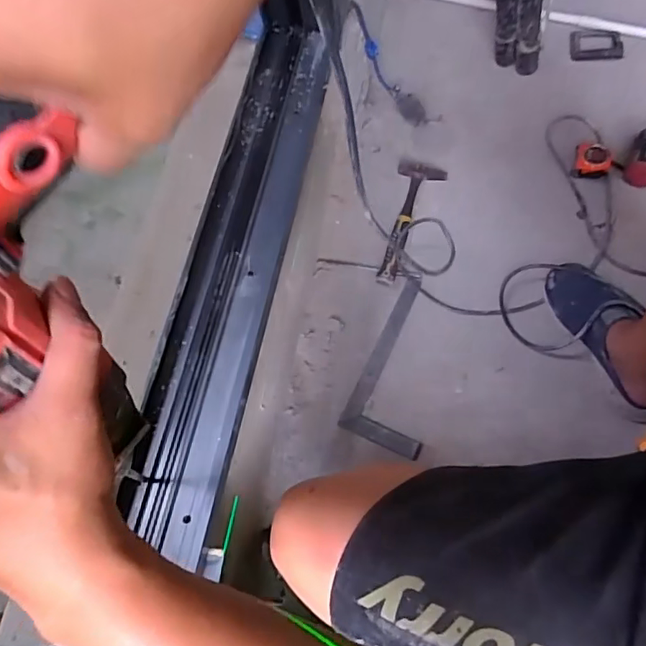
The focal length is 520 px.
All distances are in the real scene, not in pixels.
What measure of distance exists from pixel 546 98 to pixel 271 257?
674 mm

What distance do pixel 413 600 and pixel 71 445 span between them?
336mm

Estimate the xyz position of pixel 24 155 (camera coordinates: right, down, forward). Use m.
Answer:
(-0.102, -0.058, 0.191)

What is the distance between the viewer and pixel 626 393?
0.726 m

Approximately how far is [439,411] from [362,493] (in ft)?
1.116

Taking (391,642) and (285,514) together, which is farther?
(285,514)

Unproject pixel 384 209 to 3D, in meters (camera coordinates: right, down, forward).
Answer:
(0.118, -0.214, 0.972)

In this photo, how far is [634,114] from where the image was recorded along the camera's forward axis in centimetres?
91.5

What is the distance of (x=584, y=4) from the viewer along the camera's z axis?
1.007 metres

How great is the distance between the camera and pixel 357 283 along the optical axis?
916 mm

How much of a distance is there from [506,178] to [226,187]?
530 millimetres

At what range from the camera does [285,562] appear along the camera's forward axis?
52.6 cm

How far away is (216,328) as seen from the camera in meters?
0.650

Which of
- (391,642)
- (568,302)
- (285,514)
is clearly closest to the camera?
(391,642)

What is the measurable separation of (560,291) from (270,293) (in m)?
0.476

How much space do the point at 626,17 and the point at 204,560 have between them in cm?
122.6

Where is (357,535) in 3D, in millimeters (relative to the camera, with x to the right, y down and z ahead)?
(33, 196, 478)

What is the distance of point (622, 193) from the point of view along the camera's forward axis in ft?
2.931

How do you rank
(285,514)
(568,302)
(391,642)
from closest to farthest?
1. (391,642)
2. (285,514)
3. (568,302)

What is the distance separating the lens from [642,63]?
944mm

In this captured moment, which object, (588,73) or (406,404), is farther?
(588,73)

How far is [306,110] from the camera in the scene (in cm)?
74.6

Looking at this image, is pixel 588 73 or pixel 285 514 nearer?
pixel 285 514
